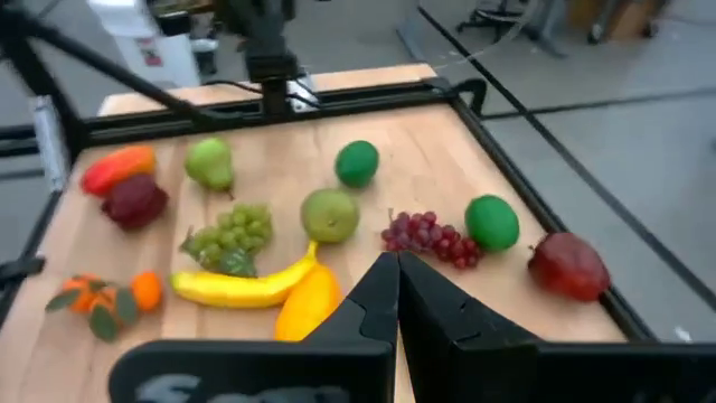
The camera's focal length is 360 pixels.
Rotate this picture by 180°. Which side is the green round fruit at (490, 217) on relative to the banana, left or right?
A. left
B. right
A.
After rotating the image 180 degrees, would the banana be shown lower than the green round fruit at (490, 217)?
A. yes
B. no
B.
Pushing the banana in a straight line until it touches the dark red apple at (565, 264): which way does the banana travel in the camera's view, right or left?
A. right
B. left
A.
To fix the centring error on the dark red apple, should the camera be rotated right or left?
A. left
B. right
B.
If the camera rolled a full turn around its lens axis, which side of the image would the green round fruit at (490, 217) be on, left or right?
A. left
B. right
B.
